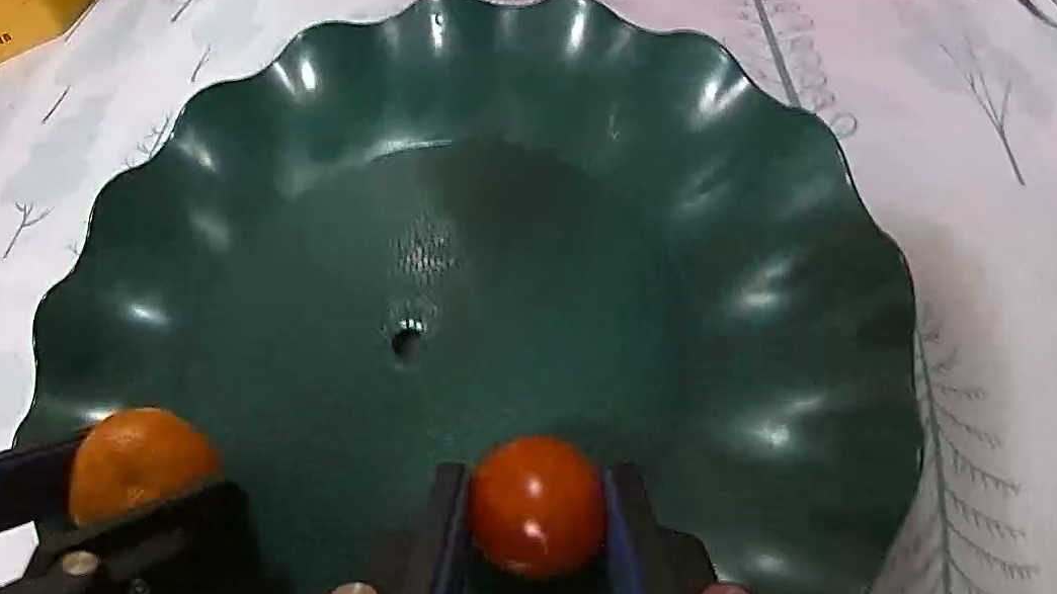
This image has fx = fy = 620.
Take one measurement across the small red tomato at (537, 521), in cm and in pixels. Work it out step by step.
Physical span ≈ 2.8 cm
Edge pixels: (528, 437), (544, 579)
Span in pixels = √((544 − 528)² + (579 − 437)²) = 143 px
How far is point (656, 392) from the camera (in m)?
0.142
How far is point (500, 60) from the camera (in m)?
0.191
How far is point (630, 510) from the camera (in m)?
0.102
